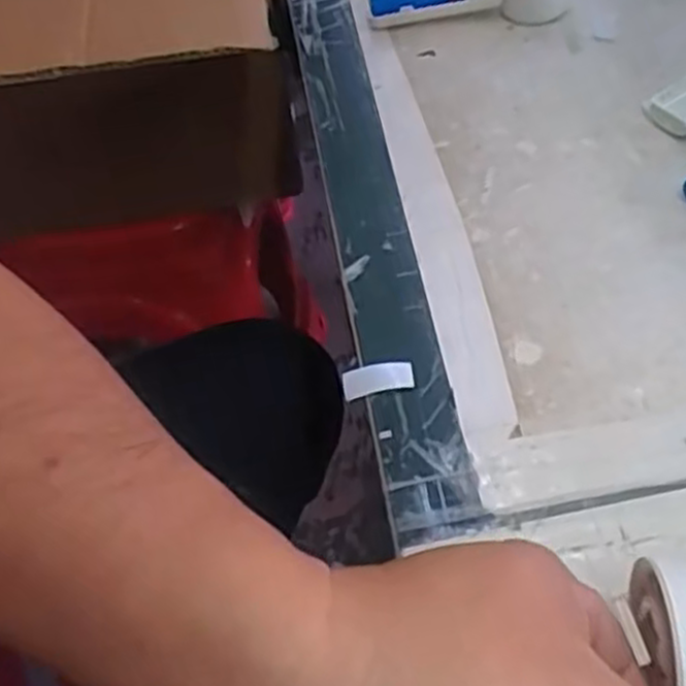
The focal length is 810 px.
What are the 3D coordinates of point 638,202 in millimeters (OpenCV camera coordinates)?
(172, -81, 452)

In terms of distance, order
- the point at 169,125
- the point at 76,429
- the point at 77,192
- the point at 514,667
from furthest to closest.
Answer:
the point at 77,192 → the point at 169,125 → the point at 76,429 → the point at 514,667

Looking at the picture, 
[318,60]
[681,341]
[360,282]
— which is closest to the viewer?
[681,341]

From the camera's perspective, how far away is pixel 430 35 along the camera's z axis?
1.931ft

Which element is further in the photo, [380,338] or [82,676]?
[380,338]

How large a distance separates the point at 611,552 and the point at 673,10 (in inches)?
16.39

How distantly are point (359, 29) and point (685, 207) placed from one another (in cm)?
28.7

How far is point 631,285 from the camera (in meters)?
0.414

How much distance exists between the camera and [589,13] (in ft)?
1.877

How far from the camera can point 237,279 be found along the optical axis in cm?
87.1

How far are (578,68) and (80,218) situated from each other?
0.484 metres

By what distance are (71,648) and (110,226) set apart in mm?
606

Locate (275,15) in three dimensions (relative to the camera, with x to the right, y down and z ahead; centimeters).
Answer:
(-5.5, -26.8, 63.7)

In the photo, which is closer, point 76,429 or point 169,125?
point 76,429

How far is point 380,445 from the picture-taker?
0.379 meters

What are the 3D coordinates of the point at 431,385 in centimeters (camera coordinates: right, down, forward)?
(4.4, 2.0, 39.4)

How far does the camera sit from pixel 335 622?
8.58 inches

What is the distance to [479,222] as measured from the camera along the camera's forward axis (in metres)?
0.459

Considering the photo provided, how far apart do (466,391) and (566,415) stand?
48mm

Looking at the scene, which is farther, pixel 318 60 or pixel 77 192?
pixel 77 192

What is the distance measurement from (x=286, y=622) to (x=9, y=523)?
8.2 cm

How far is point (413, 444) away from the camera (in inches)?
14.81

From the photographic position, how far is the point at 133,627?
0.748ft
